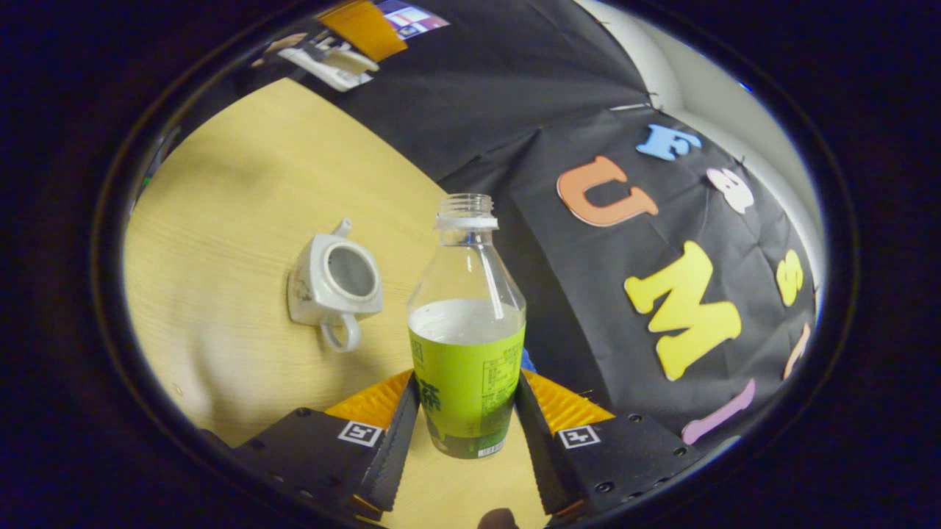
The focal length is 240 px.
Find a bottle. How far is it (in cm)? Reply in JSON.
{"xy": [465, 302], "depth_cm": 10.1}
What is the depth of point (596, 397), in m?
0.461
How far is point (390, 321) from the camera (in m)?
0.273
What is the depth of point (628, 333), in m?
0.493
